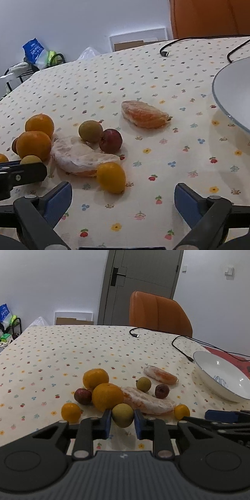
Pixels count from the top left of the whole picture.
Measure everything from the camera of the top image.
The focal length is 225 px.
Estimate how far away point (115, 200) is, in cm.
17.3
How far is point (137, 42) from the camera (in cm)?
156.3
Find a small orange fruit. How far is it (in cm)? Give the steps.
Location: (111, 177)
Opposite edges: (111, 161), (111, 193)
Span in the image = 193 - 161 = 32 px
True span ≈ 2.6 cm
Distance = focal length * true span / span in the image = 225 * 2.6 / 32 = 18.3 cm
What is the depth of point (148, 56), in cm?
44.0
